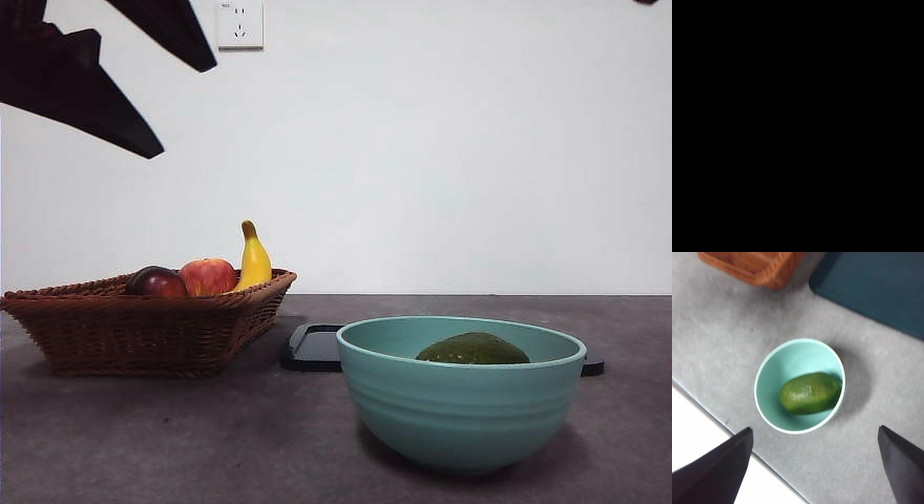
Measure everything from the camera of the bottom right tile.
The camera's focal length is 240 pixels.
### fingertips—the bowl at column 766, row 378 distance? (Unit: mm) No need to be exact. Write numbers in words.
two hundred eleven millimetres

